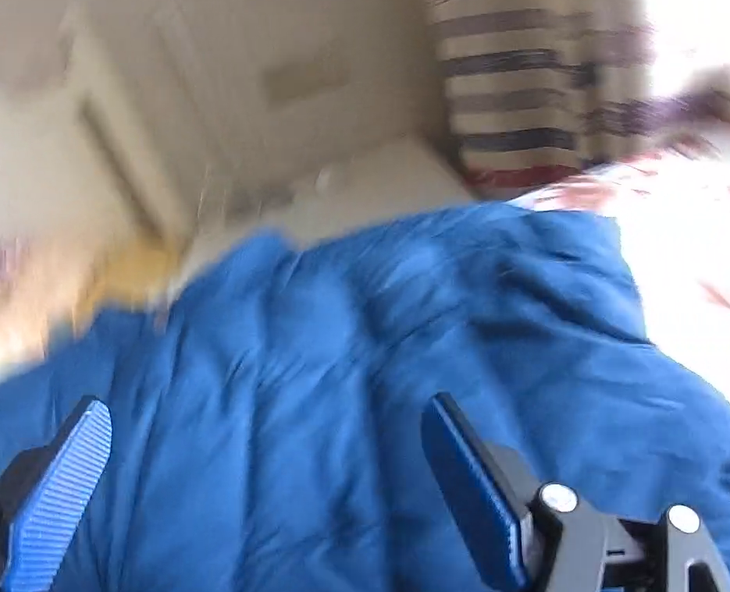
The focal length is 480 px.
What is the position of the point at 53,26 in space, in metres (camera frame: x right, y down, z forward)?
(-0.655, -0.603, 0.769)

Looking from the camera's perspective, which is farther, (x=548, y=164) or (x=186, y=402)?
(x=548, y=164)

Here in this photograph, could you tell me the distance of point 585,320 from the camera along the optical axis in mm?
167

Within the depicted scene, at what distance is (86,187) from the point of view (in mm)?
943

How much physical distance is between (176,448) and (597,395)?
174mm

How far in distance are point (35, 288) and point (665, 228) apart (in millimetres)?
1012

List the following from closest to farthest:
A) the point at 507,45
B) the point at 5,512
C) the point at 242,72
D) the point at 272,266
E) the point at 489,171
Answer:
the point at 5,512 < the point at 272,266 < the point at 507,45 < the point at 489,171 < the point at 242,72

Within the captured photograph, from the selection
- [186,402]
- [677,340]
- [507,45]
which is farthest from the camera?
[507,45]

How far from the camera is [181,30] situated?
2.730 ft

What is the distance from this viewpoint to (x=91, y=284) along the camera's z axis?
35.86 inches

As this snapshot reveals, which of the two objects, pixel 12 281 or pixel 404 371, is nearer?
pixel 404 371

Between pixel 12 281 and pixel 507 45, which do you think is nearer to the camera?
pixel 507 45

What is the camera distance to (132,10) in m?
0.791

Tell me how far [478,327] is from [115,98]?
961 millimetres

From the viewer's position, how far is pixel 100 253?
0.992 metres

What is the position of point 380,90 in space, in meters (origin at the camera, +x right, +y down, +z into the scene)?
(0.046, -0.432, 0.957)

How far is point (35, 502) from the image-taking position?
0.063 metres

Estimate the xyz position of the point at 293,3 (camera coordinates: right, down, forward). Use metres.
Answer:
(-0.119, -0.593, 0.842)

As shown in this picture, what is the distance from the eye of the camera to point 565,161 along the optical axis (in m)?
0.677

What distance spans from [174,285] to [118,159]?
0.362m

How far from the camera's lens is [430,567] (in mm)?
119

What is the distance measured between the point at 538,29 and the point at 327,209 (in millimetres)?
463
